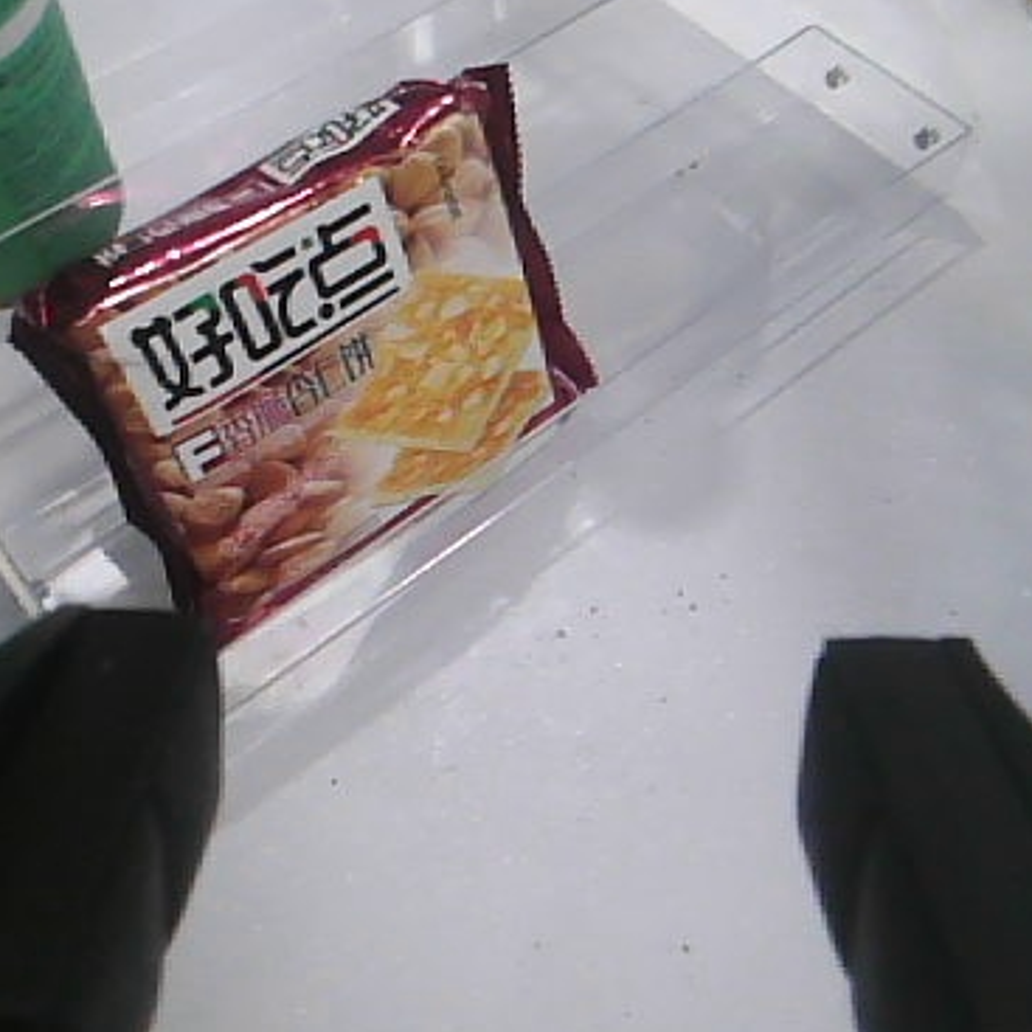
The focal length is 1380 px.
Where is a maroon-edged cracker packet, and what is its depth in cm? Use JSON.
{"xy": [316, 350], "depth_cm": 36.4}
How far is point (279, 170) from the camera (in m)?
0.362
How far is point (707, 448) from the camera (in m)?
0.453
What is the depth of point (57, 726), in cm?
9.7
